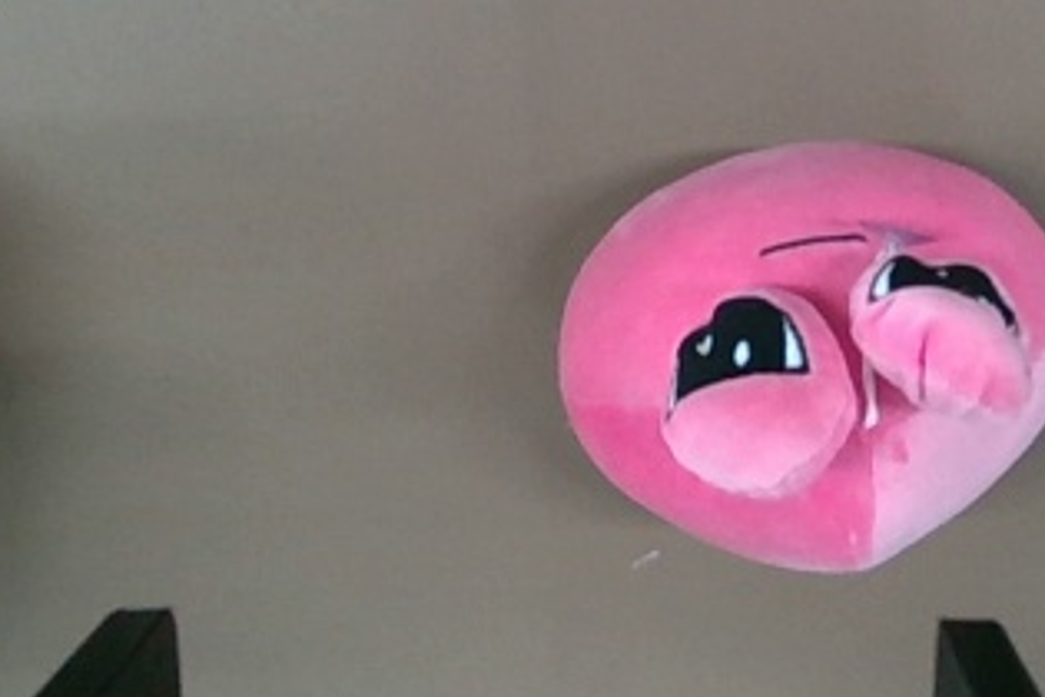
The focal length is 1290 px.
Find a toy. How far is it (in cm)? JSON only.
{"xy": [821, 336], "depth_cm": 36.7}
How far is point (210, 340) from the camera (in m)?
0.553
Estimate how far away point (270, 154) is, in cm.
53.5
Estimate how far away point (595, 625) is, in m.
0.572
